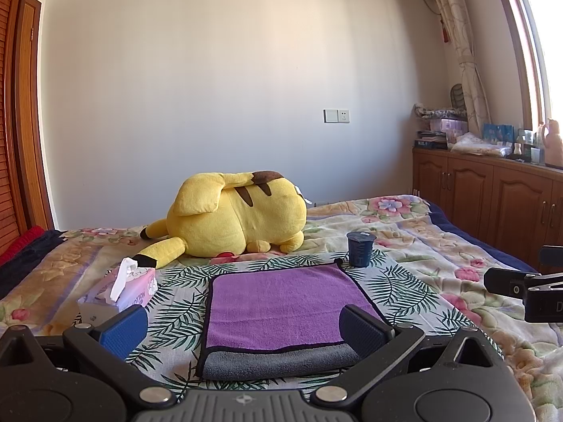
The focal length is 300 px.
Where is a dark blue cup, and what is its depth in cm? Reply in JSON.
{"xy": [359, 241], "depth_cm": 61.0}
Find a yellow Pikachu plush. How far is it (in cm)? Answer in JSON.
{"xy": [219, 212], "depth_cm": 76.1}
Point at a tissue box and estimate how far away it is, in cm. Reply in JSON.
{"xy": [141, 288], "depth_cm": 50.3}
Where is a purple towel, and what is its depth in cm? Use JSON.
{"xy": [272, 315], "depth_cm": 47.2}
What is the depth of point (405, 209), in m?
1.023
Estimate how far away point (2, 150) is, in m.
0.667
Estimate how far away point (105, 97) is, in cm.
153.6
